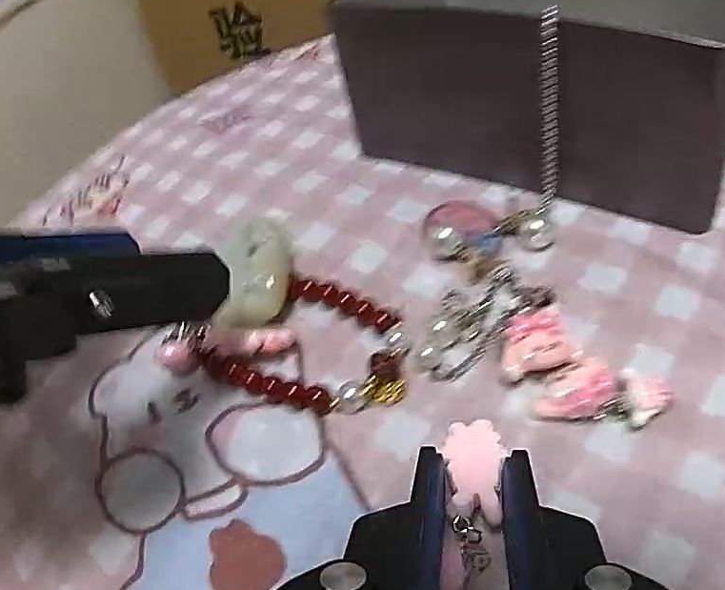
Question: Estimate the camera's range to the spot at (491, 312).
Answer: 16.6cm

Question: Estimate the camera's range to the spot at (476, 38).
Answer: 16.5cm

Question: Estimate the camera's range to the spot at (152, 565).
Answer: 13.4cm

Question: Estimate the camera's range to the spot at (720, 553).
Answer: 10.3cm

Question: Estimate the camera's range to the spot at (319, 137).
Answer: 25.3cm

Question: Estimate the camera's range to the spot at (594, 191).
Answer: 18.0cm

